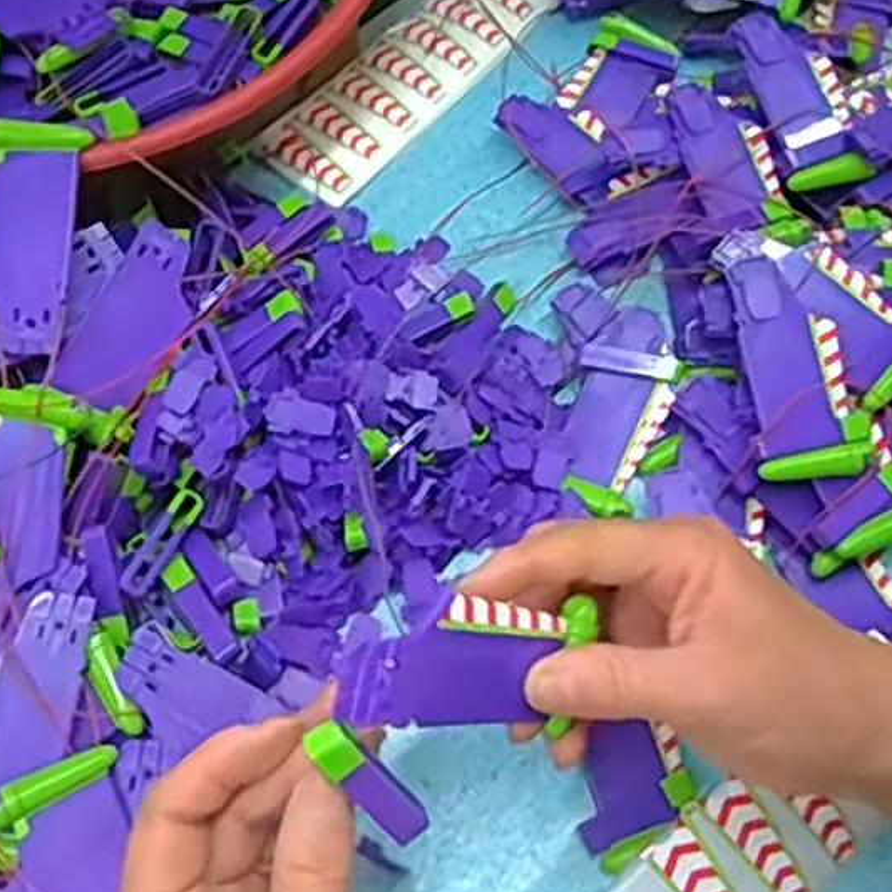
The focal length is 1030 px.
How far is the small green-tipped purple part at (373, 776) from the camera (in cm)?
28.3
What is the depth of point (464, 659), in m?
0.29
